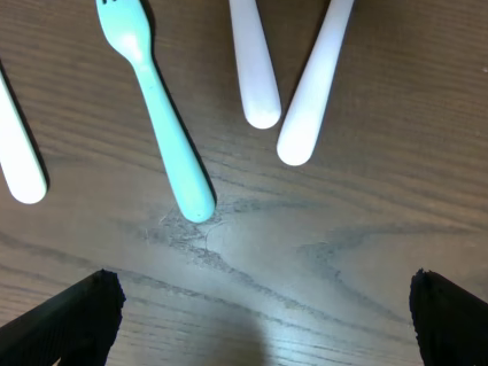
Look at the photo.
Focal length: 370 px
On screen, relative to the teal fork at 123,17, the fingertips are lower.
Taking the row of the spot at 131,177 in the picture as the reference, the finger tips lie below it.
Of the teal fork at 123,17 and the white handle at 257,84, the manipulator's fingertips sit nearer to the white handle.
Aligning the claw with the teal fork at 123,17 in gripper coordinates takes 77 mm left and 52 mm up.
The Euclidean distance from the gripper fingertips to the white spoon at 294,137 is 139 mm.
